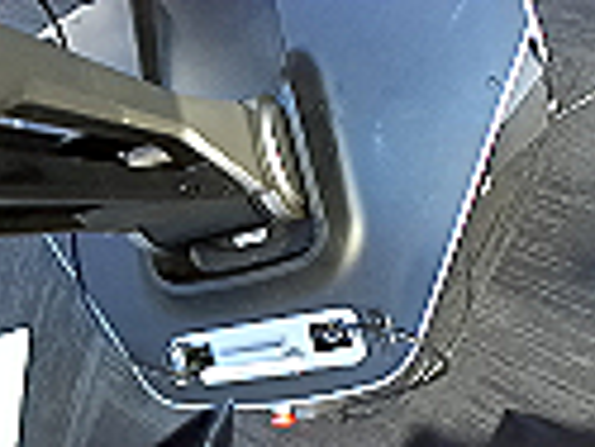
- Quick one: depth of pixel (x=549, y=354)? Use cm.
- Roughly 59.1 cm from the viewpoint.
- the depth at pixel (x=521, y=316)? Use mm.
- That's 606 mm.
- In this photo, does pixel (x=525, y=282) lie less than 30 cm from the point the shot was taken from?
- no
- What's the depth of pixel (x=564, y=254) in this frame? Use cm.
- It's 59.0 cm away.
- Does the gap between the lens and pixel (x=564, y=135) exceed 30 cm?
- yes
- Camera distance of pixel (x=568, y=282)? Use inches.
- 23.1 in.
